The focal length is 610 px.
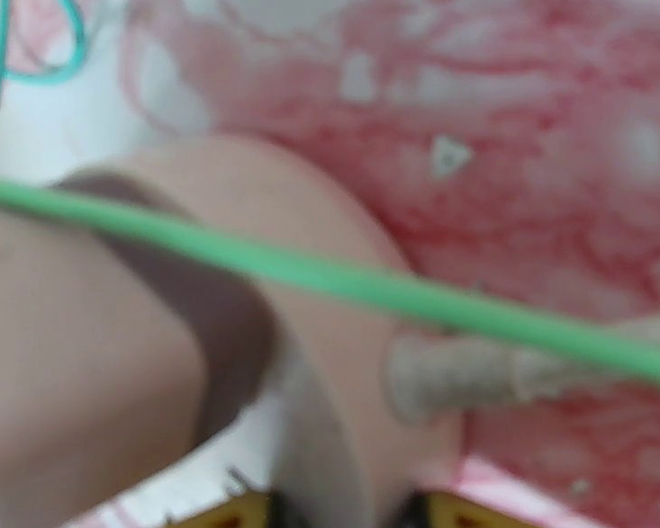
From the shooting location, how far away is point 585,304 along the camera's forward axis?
0.266 ft

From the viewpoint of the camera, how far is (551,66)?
0.073 metres

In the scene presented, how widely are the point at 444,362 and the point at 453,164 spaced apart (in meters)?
0.029

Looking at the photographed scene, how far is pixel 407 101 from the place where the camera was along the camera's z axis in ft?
0.292

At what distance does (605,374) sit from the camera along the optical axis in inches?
3.10

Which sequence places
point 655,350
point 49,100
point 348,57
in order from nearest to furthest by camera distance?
point 655,350
point 348,57
point 49,100

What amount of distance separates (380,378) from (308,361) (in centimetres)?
1.1

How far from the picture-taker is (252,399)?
85mm

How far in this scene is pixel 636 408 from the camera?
0.265ft

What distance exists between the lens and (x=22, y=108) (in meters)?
0.173

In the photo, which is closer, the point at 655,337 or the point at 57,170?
the point at 655,337

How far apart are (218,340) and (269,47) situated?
5.6 cm

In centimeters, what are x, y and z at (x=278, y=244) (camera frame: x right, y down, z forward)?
(-0.7, -0.3, 8.4)

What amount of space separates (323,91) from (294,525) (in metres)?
0.072

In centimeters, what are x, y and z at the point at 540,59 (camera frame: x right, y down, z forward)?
(2.8, -2.7, 7.4)

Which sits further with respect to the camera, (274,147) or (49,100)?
(49,100)

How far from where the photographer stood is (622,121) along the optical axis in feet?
0.229

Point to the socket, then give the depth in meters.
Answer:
(336, 405), 0.078 meters
